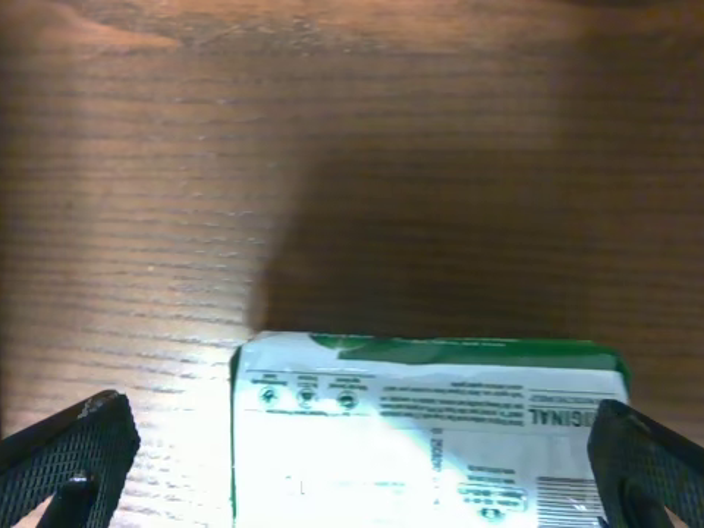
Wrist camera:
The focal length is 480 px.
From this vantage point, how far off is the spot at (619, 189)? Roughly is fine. It's roughly 12cm from the lens.
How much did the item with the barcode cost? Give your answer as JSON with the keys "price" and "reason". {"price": null, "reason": "No price can be made out in the photo, so I can't tell what it cost."}
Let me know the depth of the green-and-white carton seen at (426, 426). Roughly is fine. Maybe 10cm.
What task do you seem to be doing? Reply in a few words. Possibly picking up or placing a box.
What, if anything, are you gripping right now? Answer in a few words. Nothing that I can see.
